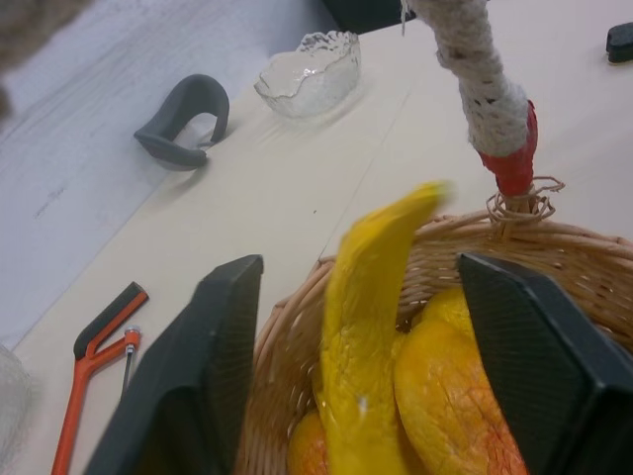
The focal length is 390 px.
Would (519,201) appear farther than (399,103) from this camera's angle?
No

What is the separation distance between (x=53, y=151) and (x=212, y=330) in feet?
1.935

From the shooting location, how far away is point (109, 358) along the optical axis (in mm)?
408

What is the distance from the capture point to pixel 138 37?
0.591 meters

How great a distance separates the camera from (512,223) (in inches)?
6.49

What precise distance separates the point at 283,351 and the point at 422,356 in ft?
0.246

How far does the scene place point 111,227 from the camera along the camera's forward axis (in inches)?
23.42

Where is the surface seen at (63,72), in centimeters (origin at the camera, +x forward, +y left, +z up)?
(52.3, 34.4, 22.7)

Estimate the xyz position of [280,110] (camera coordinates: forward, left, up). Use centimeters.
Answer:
(64.0, 5.9, 21.2)

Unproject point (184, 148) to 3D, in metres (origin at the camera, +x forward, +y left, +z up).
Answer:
(0.644, 0.218, 0.149)

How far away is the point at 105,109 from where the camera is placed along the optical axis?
1.867ft

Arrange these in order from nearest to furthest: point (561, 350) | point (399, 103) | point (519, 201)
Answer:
point (561, 350)
point (519, 201)
point (399, 103)

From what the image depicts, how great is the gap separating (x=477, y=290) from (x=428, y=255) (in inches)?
4.44

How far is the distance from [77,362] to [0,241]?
213mm

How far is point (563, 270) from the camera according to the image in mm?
174

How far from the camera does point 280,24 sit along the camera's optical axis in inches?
30.53

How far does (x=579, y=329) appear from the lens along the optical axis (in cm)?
6.4

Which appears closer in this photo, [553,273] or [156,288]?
[553,273]

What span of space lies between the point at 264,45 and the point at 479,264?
2.546 feet

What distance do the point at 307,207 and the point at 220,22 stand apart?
1.479ft

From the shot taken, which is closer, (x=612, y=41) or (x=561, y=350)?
(x=561, y=350)

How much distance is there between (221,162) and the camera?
64.4 centimetres

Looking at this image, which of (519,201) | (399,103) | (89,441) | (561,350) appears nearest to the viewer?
(561,350)
